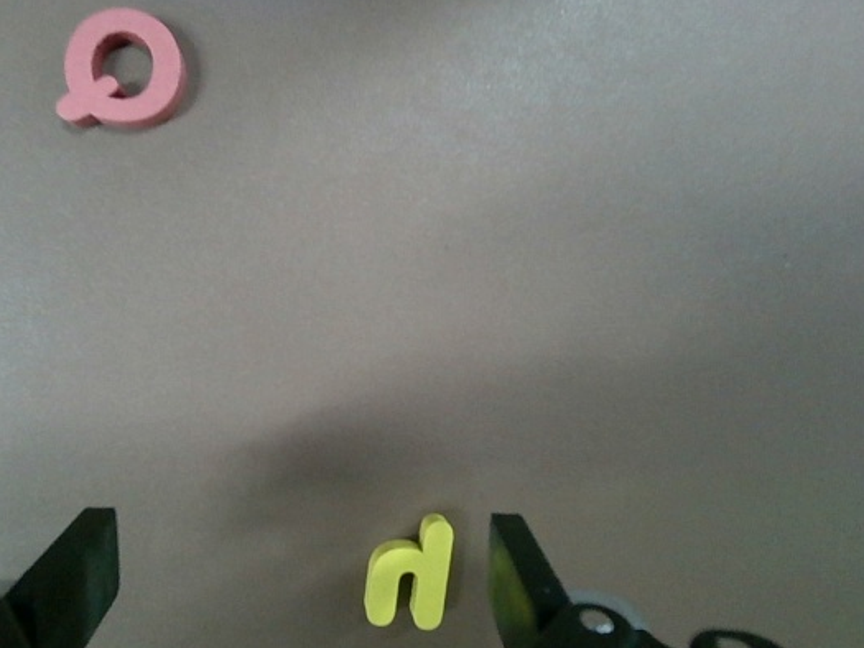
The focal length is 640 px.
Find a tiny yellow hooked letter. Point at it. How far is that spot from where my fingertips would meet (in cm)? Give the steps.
Where the fingertips would meet: pixel (304, 544), depth ≈ 16.4 cm
Tiny yellow hooked letter: pixel (432, 573), depth ≈ 18.7 cm
Ahead = object depth − fingertip depth = 18.7 − 16.4 = 2.3 cm
Right of the fingertips ≈ 3.6 cm
Down from the fingertips ≈ 1.7 cm
Distance = √(ahead² + right² + down²) = √(2.3² + 3.6² + 1.7²) = 4.6 cm
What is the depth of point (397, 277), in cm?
19.1
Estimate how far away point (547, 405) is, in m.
0.195
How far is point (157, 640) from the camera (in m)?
0.192
